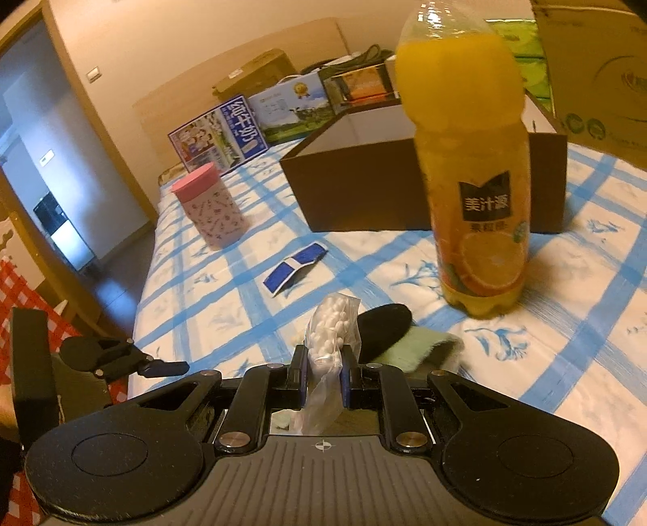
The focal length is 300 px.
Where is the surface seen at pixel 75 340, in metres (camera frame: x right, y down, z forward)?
(-0.231, 0.057, 0.206)

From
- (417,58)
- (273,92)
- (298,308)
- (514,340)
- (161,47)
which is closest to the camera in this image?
(417,58)

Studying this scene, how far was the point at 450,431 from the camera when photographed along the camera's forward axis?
69 millimetres

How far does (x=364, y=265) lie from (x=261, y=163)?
0.652 meters

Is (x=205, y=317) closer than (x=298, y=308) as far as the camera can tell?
No

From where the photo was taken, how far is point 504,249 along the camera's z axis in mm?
192

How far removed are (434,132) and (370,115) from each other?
39.1cm

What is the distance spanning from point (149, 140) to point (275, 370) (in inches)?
71.64

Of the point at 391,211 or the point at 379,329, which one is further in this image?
the point at 391,211

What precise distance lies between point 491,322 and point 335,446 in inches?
8.73

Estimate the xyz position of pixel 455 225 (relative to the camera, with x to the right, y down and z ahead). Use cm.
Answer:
(9.4, -3.8, 19.8)

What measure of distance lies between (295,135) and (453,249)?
861 millimetres

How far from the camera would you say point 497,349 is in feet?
0.688

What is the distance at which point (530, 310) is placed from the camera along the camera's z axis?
220 mm

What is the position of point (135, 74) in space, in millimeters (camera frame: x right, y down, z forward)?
(-1057, -1150, 1161)

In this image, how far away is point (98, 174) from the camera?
2099 millimetres

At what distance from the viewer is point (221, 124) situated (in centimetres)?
84.6

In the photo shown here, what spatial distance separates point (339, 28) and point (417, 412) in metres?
2.138

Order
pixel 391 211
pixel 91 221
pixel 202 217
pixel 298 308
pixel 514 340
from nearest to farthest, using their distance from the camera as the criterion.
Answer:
pixel 514 340 < pixel 298 308 < pixel 391 211 < pixel 202 217 < pixel 91 221

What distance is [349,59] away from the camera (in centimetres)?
127.2

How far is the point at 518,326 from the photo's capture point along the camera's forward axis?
216mm

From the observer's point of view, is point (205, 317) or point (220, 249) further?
point (220, 249)

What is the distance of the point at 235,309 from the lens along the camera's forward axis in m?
0.368
